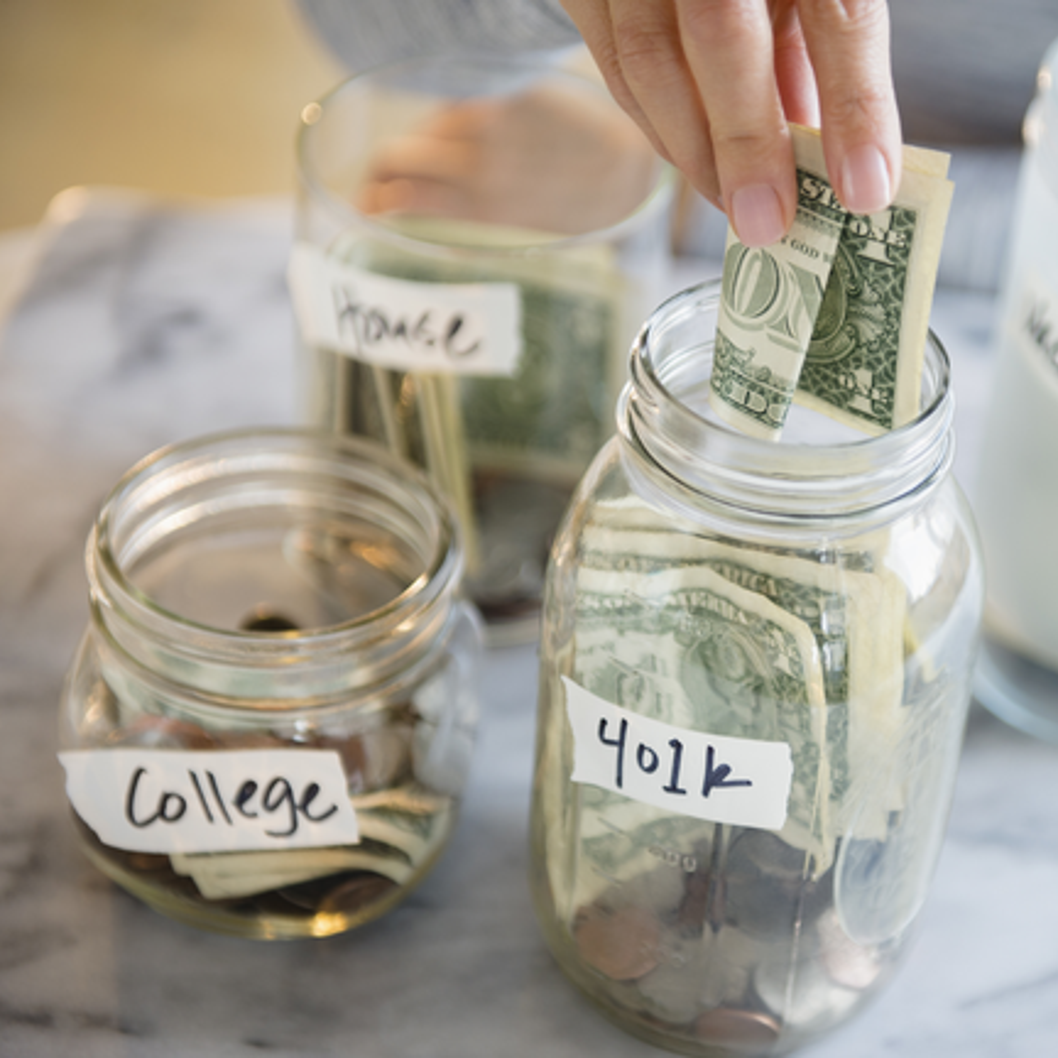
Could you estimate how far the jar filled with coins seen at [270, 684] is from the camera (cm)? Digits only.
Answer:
45.8
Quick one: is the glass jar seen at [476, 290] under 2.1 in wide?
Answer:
Nope
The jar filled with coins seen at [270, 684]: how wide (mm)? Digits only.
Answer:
90
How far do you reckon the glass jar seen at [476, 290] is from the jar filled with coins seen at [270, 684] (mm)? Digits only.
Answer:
124
